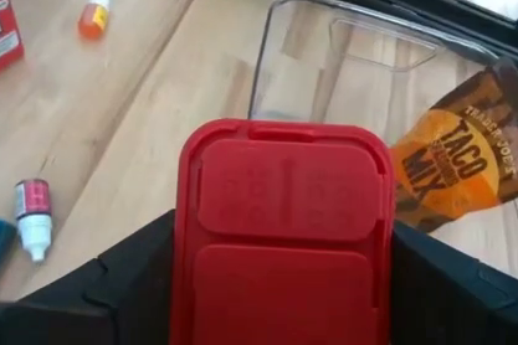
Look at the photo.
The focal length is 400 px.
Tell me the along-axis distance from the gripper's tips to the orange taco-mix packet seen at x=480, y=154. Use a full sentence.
Projected onto the approach axis, the distance from the fingertips to the orange taco-mix packet seen at x=480, y=154 comes to 130 mm.
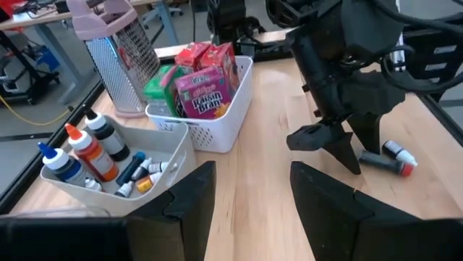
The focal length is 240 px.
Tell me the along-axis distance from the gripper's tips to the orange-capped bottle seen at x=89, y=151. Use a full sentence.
Projected onto the approach axis, the distance from the fingertips to the orange-capped bottle seen at x=89, y=151 comes to 229 mm.
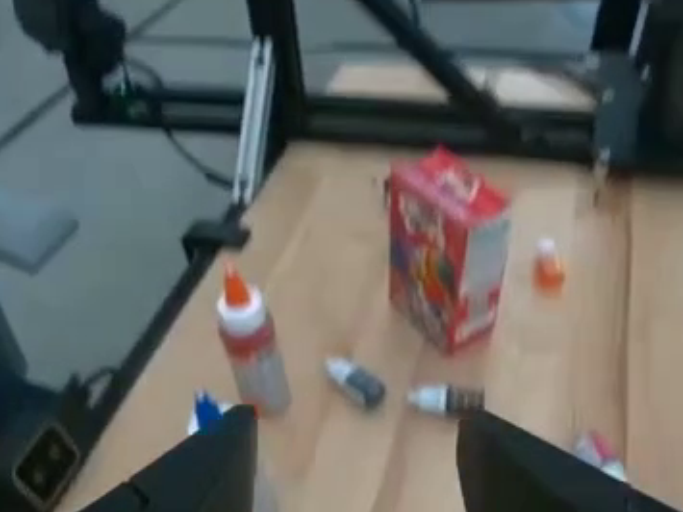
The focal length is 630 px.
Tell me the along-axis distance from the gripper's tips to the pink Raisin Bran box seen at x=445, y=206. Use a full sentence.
Projected onto the approach axis, the distance from the fingertips to the pink Raisin Bran box seen at x=445, y=206 comes to 277 mm.
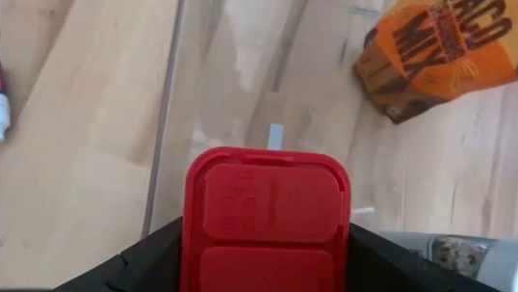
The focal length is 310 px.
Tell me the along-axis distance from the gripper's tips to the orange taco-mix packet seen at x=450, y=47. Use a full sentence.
Projected onto the approach axis, the distance from the fingertips to the orange taco-mix packet seen at x=450, y=47 comes to 79 mm.
